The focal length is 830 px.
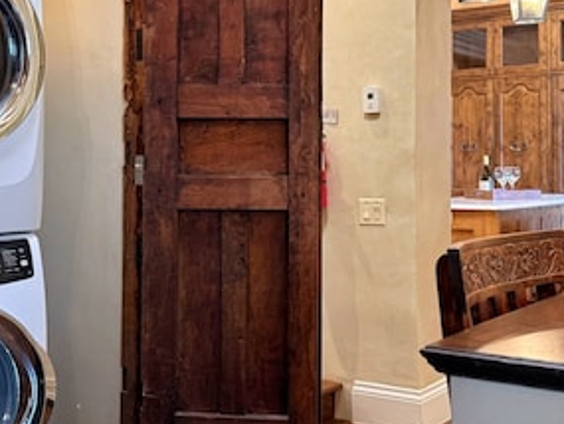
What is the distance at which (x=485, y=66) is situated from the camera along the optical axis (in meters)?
7.07

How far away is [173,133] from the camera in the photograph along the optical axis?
2.38 metres

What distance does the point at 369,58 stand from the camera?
139 inches

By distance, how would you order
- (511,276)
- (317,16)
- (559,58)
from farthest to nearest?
(559,58)
(317,16)
(511,276)

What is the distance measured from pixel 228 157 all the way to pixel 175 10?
1.46 feet

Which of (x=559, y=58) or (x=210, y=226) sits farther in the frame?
(x=559, y=58)

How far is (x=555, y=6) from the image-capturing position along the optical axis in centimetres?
669

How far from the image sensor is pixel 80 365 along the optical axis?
2619 millimetres

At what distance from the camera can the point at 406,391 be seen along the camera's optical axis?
11.4ft

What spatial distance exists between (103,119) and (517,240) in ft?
4.46

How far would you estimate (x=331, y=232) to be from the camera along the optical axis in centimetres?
364

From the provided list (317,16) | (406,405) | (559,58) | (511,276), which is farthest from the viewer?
(559,58)

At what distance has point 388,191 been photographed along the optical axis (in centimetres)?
348

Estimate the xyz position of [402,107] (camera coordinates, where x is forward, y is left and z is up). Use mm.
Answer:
(3435, -499, 430)

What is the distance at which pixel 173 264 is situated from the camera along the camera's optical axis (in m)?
2.41

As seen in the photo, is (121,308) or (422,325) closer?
(121,308)

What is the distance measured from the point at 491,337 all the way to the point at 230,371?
4.65ft

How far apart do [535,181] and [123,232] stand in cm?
503

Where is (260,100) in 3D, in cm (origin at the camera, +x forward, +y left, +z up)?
(236, 6, 32)

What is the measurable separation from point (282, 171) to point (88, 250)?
0.68m

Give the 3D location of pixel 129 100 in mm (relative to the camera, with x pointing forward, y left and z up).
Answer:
(2482, 454, 334)

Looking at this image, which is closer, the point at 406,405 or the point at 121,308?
the point at 121,308

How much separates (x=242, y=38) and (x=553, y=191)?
16.2 feet
